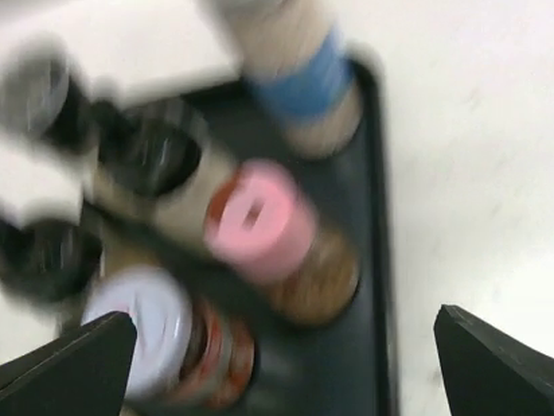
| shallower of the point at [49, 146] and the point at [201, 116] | The point at [49, 146]. |
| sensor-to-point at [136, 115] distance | 308 millimetres. |
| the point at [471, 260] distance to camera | 317 millimetres. |
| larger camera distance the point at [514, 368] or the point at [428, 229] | The point at [428, 229]. |
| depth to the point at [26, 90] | 328 millimetres. |
